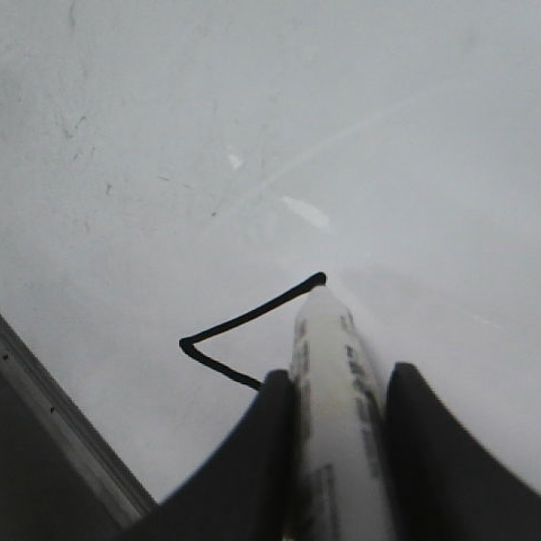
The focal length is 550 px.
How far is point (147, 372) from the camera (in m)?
0.217
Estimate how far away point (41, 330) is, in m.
0.250
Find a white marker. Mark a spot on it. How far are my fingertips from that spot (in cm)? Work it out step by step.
Where the fingertips would meet: at (345, 408), depth: about 11.7 cm
White marker: at (344, 504), depth: about 7.6 cm
Forward = object depth - fingertip depth = 7.6 - 11.7 = -4.1 cm
Right of the fingertips: about 0.0 cm
Down from the fingertips: about 0.2 cm
Straight-line distance = sqrt(forward^2 + right^2 + down^2) = sqrt((-4.1)^2 + 0.0^2 + 0.2^2) = 4.1 cm
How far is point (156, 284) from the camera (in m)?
0.218
